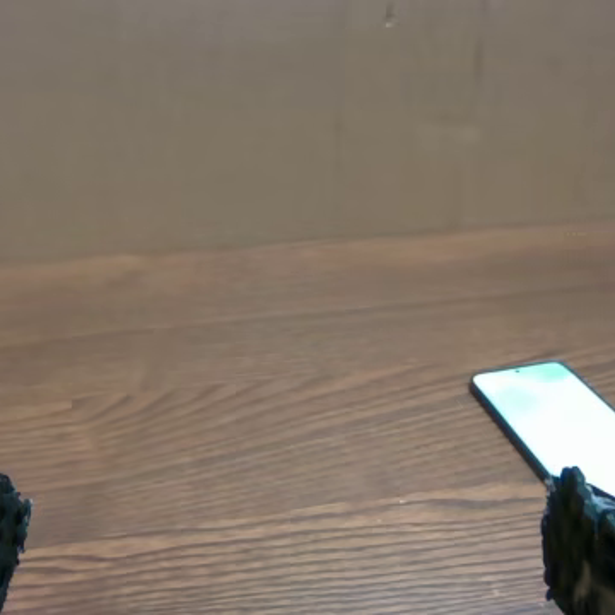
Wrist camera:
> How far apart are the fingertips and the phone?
approximately 308mm
